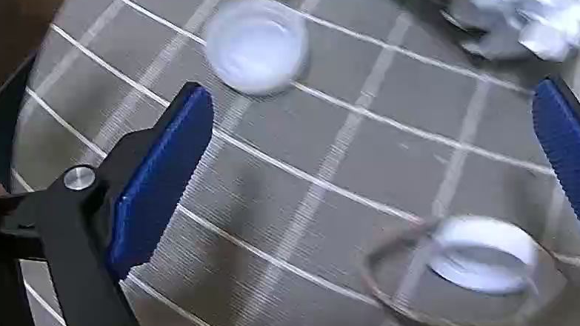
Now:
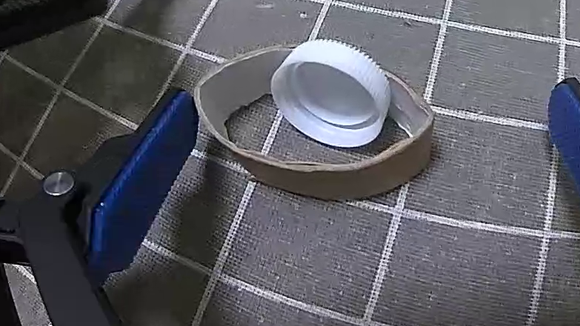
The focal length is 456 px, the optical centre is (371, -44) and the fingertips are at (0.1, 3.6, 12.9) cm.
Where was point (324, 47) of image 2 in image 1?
[492, 229]
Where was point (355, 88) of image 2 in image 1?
[511, 259]
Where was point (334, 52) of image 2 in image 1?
[501, 234]
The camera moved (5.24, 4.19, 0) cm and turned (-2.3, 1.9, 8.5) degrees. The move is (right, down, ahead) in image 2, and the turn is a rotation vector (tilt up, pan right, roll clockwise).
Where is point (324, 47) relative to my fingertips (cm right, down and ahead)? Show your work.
Same point in image 1: (492, 229)
Lens distortion: too large to triangulate
Depth ≈ 11.2 cm
Right of the camera = (x − centre x) × depth ÷ focal length = (324 − 371) × 11.2 ÷ 456 = -1.2 cm
Down from the camera = (y − centre y) × depth ÷ focal length = (47 − (-44)) × 11.2 ÷ 456 = 2.2 cm
Offset = (right, down, depth) − fingertips = (-1.2, 2.2, 11.2) − (0.1, 3.6, 12.9) = (-1.3, -1.4, -1.7) cm
Would closing now pinch that exact spot? maybe
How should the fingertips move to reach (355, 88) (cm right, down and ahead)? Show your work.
Same point in image 1: (511, 259)
Lens distortion: too large to triangulate
Depth ≈ 11.1 cm
Right of the camera = (x − centre x) × depth ÷ focal length = (355 − 371) × 11.1 ÷ 456 = -0.4 cm
Down from the camera = (y − centre y) × depth ÷ focal length = (88 − (-44)) × 11.1 ÷ 456 = 3.2 cm
Offset = (right, down, depth) − fingertips = (-0.4, 3.2, 11.1) − (0.1, 3.6, 12.9) = (-0.5, -0.4, -1.8) cm
Would closing now pinch that exact spot? yes
